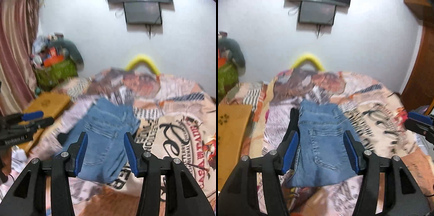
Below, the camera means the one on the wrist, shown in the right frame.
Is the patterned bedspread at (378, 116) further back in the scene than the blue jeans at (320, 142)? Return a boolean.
true
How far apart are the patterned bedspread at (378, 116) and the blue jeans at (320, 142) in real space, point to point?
I get 268 mm.
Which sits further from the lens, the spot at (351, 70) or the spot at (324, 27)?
The spot at (351, 70), I'd say.
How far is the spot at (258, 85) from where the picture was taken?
Close to 616 mm.
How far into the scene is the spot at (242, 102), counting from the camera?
Depth: 466 mm.
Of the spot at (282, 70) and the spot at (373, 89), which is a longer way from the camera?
The spot at (282, 70) sits farther back.
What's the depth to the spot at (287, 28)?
Depth: 841 mm.
